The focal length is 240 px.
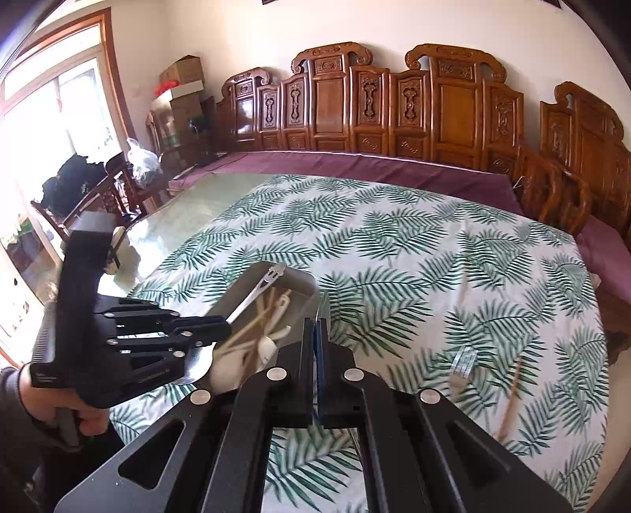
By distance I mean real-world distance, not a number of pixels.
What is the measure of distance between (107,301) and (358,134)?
1.337m

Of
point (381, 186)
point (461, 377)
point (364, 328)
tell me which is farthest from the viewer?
point (381, 186)

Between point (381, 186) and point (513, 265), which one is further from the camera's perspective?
point (381, 186)

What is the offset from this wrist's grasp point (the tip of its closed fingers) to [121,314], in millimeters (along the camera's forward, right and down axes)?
(24, -162, 4)

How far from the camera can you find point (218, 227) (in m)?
0.589

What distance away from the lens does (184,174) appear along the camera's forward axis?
144.7 cm

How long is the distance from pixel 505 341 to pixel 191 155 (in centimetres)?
206.5

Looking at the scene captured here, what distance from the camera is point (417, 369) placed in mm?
261

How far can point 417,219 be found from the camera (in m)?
0.486

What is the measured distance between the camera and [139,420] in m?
0.232

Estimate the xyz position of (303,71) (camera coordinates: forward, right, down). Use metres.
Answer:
(1.125, -0.067, -1.181)

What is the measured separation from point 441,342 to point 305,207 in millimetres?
439

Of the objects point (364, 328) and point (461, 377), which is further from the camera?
point (364, 328)

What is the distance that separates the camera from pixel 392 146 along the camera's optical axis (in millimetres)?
1112

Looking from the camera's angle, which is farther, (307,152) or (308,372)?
(307,152)

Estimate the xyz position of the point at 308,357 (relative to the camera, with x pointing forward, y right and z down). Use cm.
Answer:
(9.1, -0.2, 3.6)

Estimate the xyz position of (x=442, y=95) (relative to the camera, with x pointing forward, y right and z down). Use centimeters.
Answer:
(83.2, 62.0, -82.5)

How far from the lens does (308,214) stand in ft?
1.841

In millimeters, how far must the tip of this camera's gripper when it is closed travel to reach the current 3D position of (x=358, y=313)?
221

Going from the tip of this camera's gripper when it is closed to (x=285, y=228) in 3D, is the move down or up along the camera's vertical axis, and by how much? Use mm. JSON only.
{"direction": "up", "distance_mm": 119}

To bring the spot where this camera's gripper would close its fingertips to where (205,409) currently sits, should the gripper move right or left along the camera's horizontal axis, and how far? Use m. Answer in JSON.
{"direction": "left", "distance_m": 0.035}

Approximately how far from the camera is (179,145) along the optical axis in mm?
1523

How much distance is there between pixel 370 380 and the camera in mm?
74

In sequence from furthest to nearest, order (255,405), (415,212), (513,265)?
(415,212) → (513,265) → (255,405)

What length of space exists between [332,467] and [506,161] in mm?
1300

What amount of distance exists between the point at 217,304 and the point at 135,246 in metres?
0.531

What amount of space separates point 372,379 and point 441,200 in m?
0.582
